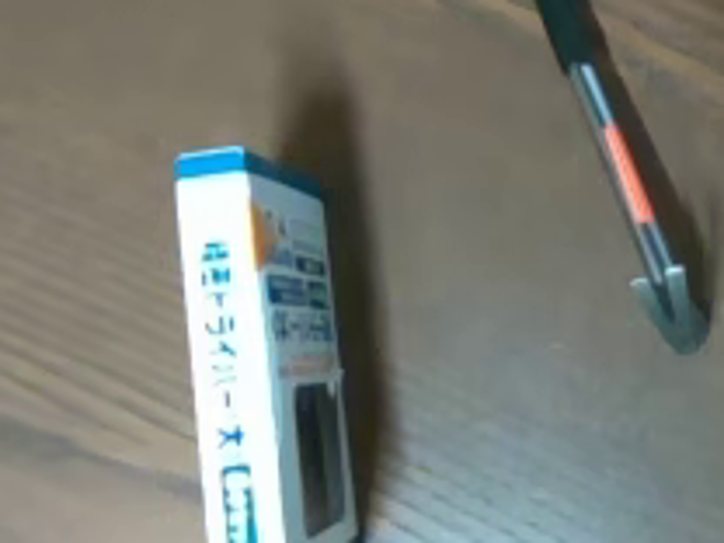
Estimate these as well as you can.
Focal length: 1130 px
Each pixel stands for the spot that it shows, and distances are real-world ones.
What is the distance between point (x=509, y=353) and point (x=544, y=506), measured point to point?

~5.4 cm

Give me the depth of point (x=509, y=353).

~40.0 cm

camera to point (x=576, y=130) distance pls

~39.9 cm

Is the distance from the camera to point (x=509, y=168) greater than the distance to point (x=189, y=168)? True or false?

true

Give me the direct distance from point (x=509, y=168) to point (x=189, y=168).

~11.4 cm

